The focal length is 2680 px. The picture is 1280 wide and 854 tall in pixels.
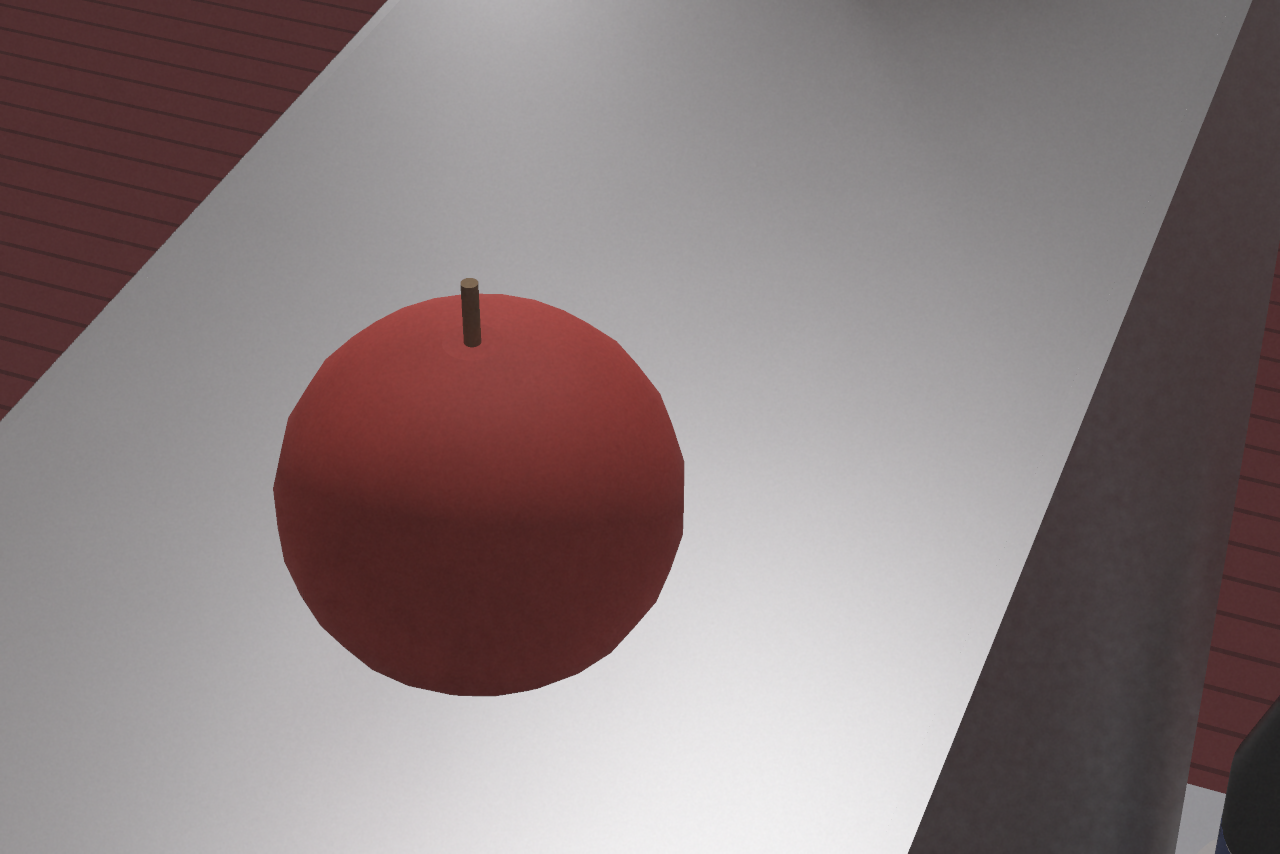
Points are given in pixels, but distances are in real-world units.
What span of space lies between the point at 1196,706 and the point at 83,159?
7.416 feet

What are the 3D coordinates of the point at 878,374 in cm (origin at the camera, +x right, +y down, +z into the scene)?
(4.1, -0.9, 46.2)

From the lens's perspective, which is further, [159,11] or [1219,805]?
[159,11]

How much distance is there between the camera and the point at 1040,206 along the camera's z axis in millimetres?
503

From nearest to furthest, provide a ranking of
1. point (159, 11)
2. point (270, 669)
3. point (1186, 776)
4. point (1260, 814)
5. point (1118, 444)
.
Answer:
point (270, 669), point (1118, 444), point (1260, 814), point (1186, 776), point (159, 11)

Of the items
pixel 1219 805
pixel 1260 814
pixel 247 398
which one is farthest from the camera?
pixel 1219 805

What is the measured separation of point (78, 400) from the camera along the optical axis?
45.8 cm

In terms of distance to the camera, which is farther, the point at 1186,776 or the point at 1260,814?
the point at 1186,776

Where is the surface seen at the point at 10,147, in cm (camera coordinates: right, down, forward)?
(-70.2, -31.1, 298.3)

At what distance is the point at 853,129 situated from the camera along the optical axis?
0.53 m

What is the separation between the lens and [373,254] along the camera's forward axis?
49.2 cm

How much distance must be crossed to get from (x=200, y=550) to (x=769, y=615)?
0.300 ft

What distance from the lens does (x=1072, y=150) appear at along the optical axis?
51.9 cm

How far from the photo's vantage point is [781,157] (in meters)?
0.52

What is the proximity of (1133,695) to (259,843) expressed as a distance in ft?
1.08

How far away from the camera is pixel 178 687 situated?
1.318 ft

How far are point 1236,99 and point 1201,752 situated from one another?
1719 mm

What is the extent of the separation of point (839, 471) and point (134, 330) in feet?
0.42

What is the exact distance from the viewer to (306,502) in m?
0.37

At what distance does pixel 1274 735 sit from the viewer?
815 mm

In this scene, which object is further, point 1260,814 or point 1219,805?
point 1219,805

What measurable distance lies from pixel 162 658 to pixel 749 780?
0.09 meters

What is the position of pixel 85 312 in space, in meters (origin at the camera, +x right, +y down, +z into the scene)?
(-0.566, -0.117, 2.734)
